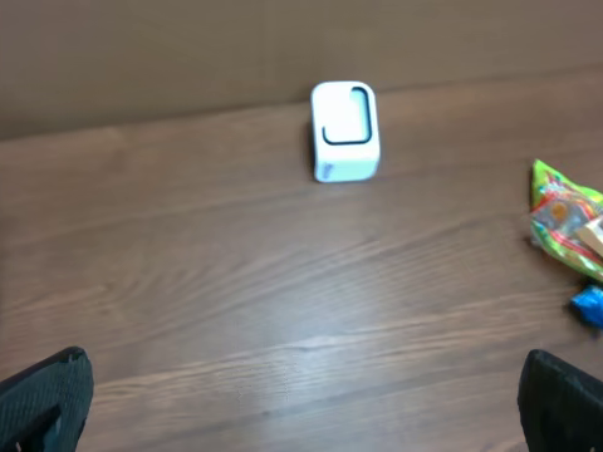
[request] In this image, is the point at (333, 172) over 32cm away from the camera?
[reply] Yes.
